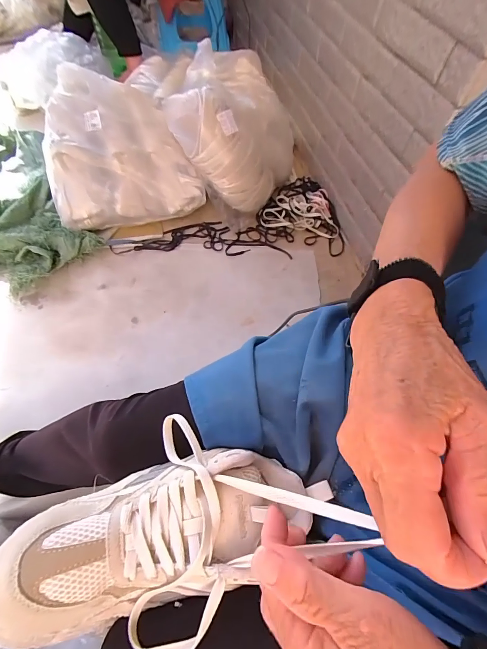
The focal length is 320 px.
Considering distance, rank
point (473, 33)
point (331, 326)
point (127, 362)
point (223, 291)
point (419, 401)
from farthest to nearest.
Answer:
1. point (223, 291)
2. point (127, 362)
3. point (473, 33)
4. point (331, 326)
5. point (419, 401)

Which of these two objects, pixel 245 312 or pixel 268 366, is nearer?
pixel 268 366

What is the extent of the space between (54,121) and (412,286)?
42.53 inches

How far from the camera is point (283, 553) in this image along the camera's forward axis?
15.9cm

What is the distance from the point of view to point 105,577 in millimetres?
212

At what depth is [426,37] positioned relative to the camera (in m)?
0.566

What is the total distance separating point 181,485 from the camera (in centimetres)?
24.1

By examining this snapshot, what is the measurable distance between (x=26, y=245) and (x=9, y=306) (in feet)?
0.557

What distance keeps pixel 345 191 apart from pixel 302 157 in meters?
0.349

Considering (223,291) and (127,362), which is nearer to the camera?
(127,362)

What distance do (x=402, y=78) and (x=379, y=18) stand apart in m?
0.177

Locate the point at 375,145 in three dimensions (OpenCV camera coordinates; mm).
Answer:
(314, -422, 758)

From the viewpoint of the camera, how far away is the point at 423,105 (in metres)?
0.596

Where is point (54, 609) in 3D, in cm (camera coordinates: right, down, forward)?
(-12.3, 18.6, 20.0)

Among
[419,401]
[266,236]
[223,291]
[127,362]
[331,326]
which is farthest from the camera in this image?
[266,236]

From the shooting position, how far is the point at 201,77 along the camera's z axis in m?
0.914

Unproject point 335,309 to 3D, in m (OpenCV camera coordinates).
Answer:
(0.105, -0.016, 0.356)

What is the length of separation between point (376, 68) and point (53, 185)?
34.37 inches

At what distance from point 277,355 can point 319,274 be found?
1.986ft

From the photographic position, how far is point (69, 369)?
71.6cm

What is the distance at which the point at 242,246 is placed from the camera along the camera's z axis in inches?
37.20

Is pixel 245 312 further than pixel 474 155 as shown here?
Yes

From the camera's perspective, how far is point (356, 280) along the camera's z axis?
870 millimetres
